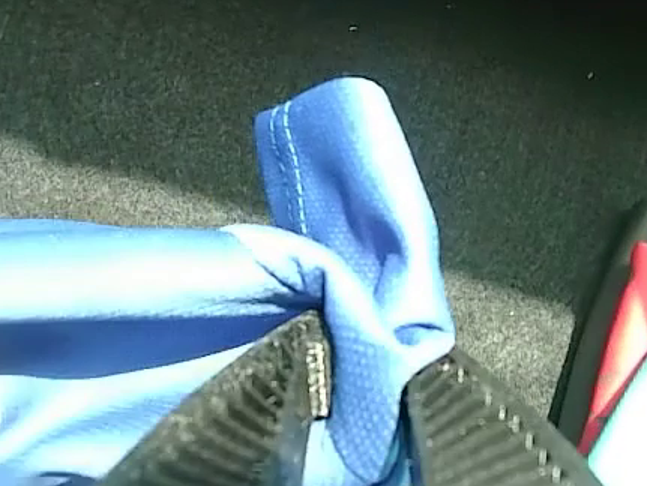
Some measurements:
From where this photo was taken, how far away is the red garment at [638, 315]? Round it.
Close to 0.20m.
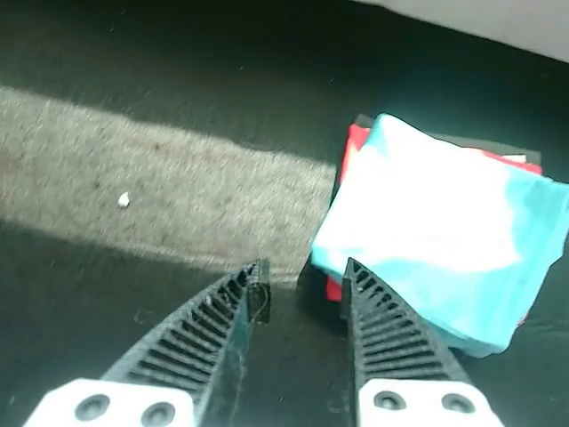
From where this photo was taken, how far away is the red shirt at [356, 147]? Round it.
Close to 0.34m.
